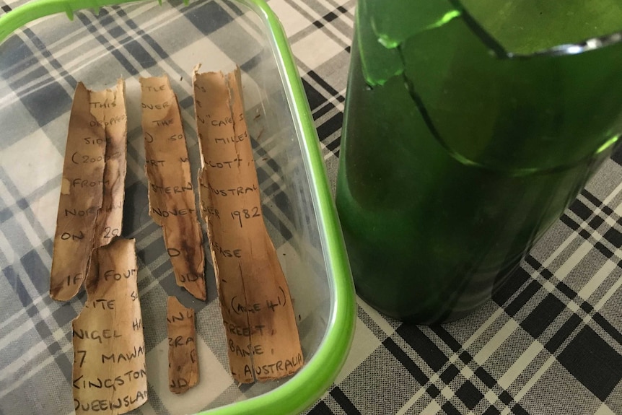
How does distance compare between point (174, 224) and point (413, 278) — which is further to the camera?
point (174, 224)

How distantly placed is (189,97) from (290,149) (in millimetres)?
93

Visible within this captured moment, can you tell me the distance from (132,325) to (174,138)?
0.40 ft

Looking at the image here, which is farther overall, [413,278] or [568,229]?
[568,229]

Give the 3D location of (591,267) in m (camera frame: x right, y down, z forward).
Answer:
(0.17, 0.04, 0.32)

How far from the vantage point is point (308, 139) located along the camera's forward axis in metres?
0.27

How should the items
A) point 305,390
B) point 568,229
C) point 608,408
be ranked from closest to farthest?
1. point 305,390
2. point 608,408
3. point 568,229

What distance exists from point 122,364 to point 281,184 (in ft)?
0.43

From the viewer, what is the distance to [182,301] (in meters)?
0.29

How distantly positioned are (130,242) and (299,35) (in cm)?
20

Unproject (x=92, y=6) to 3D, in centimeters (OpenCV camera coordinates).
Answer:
(-14, -13, 35)

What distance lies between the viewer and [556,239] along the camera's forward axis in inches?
12.8

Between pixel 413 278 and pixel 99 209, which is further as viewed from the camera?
pixel 99 209

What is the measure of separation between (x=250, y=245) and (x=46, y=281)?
0.12 meters

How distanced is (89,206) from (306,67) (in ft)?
0.57

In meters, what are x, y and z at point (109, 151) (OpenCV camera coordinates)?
(-0.13, -0.04, 0.34)

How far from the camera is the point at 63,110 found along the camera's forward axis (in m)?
0.35

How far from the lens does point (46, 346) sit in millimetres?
281

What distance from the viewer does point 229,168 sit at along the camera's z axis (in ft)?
1.07

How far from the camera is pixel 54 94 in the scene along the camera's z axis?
1.17ft

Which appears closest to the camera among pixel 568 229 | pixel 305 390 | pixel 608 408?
pixel 305 390

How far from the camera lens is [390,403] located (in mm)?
274

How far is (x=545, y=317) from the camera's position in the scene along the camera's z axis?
300mm
